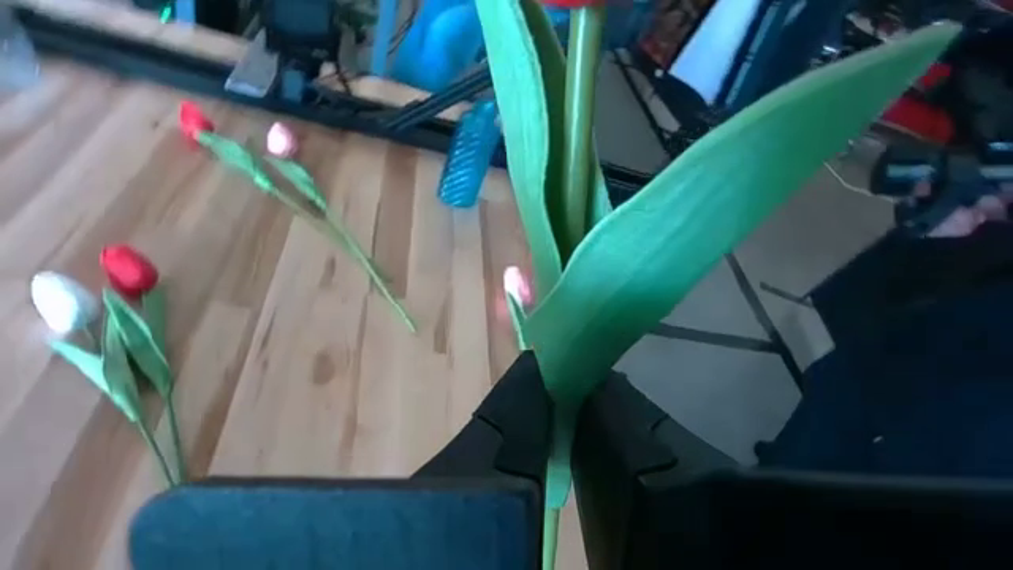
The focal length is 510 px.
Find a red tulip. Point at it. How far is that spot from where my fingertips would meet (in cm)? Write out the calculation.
Where the fingertips would meet: pixel (557, 379), depth ≈ 11.0 cm
Red tulip: pixel (132, 271), depth ≈ 42.7 cm
Forward = object depth − fingertip depth = 42.7 − 11.0 = 31.7 cm
Right of the fingertips ≈ -32.8 cm
Down from the fingertips ≈ -3.4 cm
Total distance = √(forward² + right² + down²) = √(31.7² + (-32.8)² + (-3.4)²) = 45.7 cm
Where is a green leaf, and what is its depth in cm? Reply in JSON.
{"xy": [124, 322], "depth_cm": 40.6}
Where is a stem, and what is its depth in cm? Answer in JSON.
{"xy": [578, 110], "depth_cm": 8.3}
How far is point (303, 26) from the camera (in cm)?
62.4
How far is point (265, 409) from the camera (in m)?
0.416
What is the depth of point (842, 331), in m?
2.299
